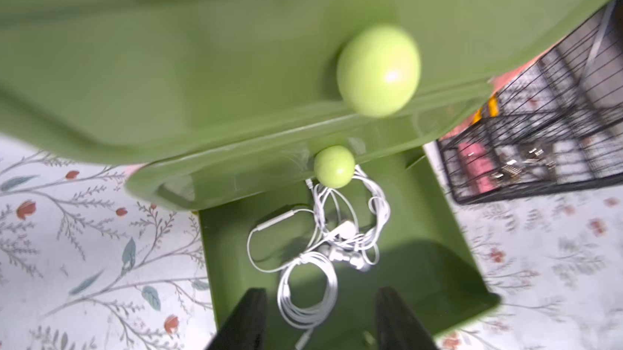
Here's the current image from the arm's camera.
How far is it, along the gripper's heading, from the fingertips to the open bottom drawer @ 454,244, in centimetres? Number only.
9.6
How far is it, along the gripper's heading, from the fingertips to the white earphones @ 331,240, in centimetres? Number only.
10.9
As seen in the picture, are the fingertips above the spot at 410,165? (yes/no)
No.
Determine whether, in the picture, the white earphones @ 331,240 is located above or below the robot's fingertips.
Above.
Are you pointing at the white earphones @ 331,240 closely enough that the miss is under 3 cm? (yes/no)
No.
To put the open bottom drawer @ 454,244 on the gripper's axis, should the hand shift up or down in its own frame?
down
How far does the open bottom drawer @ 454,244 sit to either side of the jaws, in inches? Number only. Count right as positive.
4.6
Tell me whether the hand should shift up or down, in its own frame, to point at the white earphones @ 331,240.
down
